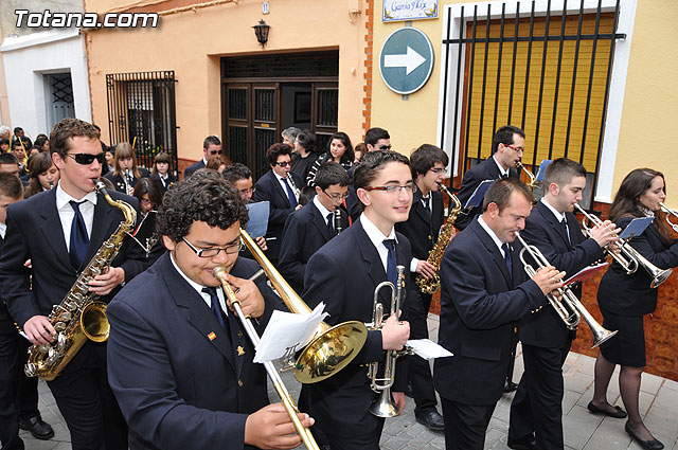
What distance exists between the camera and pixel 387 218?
3.02 meters

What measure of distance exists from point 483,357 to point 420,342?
21.1 inches

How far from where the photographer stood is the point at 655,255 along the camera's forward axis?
4332 millimetres

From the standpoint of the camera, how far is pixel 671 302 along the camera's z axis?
5.51 meters

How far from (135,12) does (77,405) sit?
11.4 meters

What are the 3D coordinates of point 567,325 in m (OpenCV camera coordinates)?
(1.69, 0.74, 3.69)

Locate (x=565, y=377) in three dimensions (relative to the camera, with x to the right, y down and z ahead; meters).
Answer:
(2.56, 1.73, 5.66)

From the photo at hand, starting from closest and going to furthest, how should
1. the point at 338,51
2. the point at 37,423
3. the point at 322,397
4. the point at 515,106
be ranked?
1. the point at 322,397
2. the point at 37,423
3. the point at 515,106
4. the point at 338,51

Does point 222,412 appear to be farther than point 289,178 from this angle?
No

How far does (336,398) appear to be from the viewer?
9.48 feet

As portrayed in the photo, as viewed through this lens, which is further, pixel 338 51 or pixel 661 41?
pixel 338 51

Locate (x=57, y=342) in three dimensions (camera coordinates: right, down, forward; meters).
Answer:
(-1.82, 0.76, 3.23)

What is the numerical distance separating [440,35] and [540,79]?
1.55 m

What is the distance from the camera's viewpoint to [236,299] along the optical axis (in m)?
2.02

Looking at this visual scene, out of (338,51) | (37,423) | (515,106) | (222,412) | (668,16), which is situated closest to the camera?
(222,412)

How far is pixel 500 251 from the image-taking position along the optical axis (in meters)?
3.30

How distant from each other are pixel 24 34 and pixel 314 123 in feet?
48.4

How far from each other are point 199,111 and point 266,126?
5.84 ft

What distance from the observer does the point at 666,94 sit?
17.7ft

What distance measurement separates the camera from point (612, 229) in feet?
12.9

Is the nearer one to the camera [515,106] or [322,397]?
[322,397]

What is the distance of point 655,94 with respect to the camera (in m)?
5.47

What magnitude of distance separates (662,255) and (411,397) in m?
2.68
